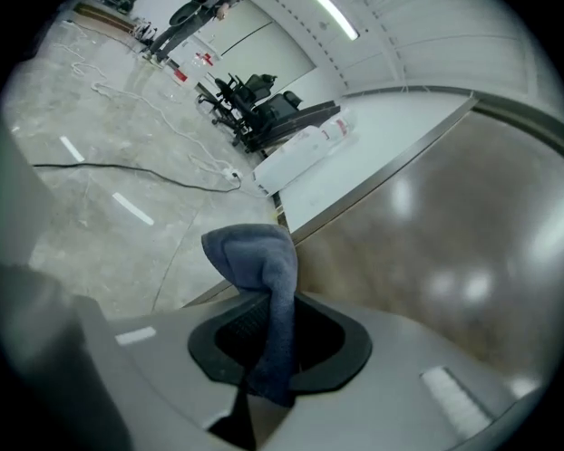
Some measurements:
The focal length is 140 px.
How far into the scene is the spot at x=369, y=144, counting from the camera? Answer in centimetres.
98.5cm

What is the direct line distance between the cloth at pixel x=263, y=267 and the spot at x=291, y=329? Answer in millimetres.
52mm

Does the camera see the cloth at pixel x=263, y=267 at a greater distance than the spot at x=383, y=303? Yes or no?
yes

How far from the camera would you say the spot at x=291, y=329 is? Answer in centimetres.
8.8cm

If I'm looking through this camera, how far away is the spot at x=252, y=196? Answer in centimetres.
106.0cm

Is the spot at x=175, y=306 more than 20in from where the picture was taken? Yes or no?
no

